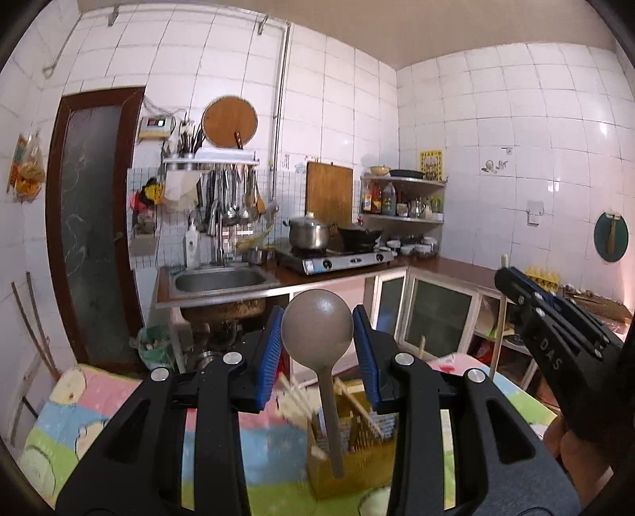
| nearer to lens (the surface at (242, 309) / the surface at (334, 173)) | the surface at (242, 309) |
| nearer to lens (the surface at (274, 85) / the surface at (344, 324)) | the surface at (344, 324) |
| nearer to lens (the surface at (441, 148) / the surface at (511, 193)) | the surface at (511, 193) |
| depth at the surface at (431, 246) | 1.86 m |
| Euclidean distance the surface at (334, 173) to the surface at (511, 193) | 1.42 m |
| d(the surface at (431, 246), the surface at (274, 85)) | 1.73 m |
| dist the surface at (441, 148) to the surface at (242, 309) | 2.04 m |
